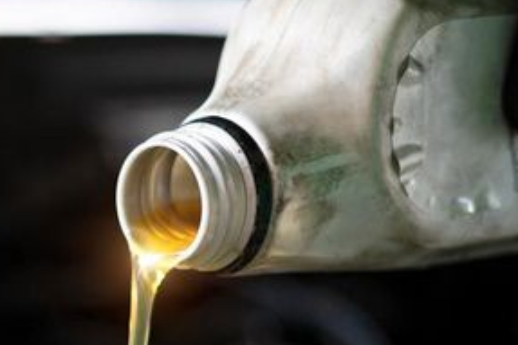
1. Distance from the bottle neck at (190, 197) to the golden oil at (148, 275)?
28 millimetres
2. Give the depth of the bottle neck relative to the camera.
593 millimetres
3. depth of the golden oil
606 millimetres
4. Report the depth value at the point at (179, 206).
595 millimetres
5. Let me know the depth of the point at (471, 51).
594 millimetres
